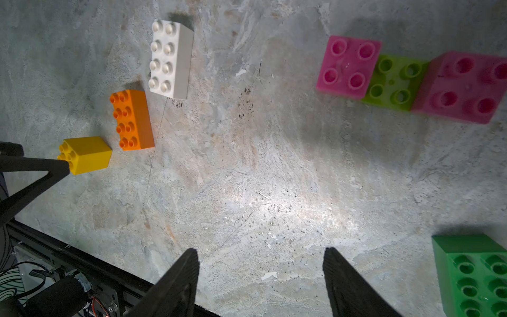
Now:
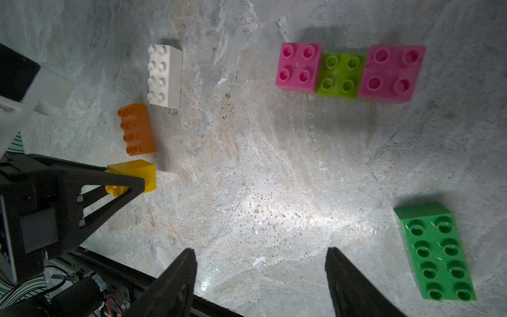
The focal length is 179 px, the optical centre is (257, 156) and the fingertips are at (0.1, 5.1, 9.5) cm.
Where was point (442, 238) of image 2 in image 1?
[493, 277]
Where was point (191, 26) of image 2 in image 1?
[206, 1]
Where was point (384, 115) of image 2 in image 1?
[436, 133]
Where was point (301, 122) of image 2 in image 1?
[335, 131]
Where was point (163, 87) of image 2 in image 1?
[169, 74]
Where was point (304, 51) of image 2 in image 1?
[361, 49]
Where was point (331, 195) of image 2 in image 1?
[361, 215]
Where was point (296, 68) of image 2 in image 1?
[345, 68]
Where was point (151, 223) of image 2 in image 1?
[145, 224]
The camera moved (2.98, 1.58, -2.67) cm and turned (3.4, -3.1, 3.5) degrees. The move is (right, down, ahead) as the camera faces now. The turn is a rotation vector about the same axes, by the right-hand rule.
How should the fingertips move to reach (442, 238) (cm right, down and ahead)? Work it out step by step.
In image 1: (493, 277)
Lens distortion: small
Corrected for the turn = (493, 277) rotated by (-3.4, 3.1, -3.5) degrees = (542, 287)
Parallax in x = 542 - 442 = 100 px
Pixels from centre = 542 - 257 = 285 px
Depth = (focal length * move right - pixels from centre * move ahead) / parallax = (179 * 2.98 - 285 * (-2.67)) / 100 = (533.42 - (-760.95)) / 100 = 1294.37 / 100 = 12.9 cm
Right of the camera ~ 13.4 cm
Down from the camera ~ 5.6 cm
Offset = (right, down, depth) - fingertips = (13.4, 5.6, 12.9) - (0.1, 5.1, 9.5) = (13.3, 0.5, 3.4) cm
Would closing now pinch that exact spot? no
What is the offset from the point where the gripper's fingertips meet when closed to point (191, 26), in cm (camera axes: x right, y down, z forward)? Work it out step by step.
In image 1: (206, 1)
Lens distortion: small
Corrected for the turn = (206, 1) rotated by (-3.4, 3.1, -3.5) degrees = (210, 24)
Parallax in x = 210 - 191 = 19 px
Pixels from centre = 210 - 257 = -47 px
Depth = (focal length * move right - pixels from centre * move ahead) / parallax = (179 * 2.98 - (-47) * (-2.67)) / 19 = (533.42 - 125.49) / 19 = 407.93 / 19 = 21.5 cm
Right of the camera ~ -8.0 cm
Down from the camera ~ -14.6 cm
Offset = (right, down, depth) - fingertips = (-8.0, -14.6, 21.5) - (0.1, 5.1, 9.5) = (-8.1, -19.7, 12.0) cm
Would closing now pinch that exact spot? no
